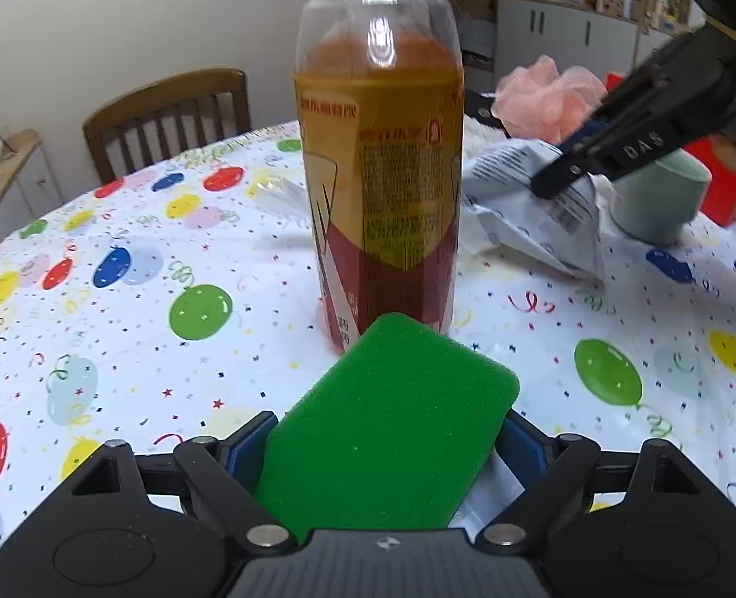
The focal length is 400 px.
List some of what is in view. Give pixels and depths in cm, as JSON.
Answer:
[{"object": "bottle", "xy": [380, 176], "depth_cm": 13.8}]

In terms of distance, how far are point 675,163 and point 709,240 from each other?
0.09 meters

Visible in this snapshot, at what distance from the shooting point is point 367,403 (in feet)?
0.45

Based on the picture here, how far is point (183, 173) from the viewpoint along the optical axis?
1.312ft

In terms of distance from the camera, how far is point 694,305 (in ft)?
0.74

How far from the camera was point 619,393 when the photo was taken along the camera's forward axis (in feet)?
0.59

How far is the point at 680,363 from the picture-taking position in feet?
0.62

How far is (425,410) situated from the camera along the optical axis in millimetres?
134

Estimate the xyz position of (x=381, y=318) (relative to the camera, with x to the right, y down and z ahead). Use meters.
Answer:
(0.006, 0.008, 0.167)

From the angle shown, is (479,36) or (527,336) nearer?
(527,336)

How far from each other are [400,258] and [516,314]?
10.1 cm

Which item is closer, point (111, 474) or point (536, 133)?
point (111, 474)

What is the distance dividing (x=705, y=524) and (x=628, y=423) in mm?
144

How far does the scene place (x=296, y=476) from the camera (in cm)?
12.0

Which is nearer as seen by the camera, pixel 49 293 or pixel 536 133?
pixel 49 293

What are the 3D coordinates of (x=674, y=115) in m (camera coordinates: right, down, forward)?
(0.122, -0.077, 0.115)

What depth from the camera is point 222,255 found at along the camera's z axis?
28.3cm

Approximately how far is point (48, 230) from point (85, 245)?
0.368ft
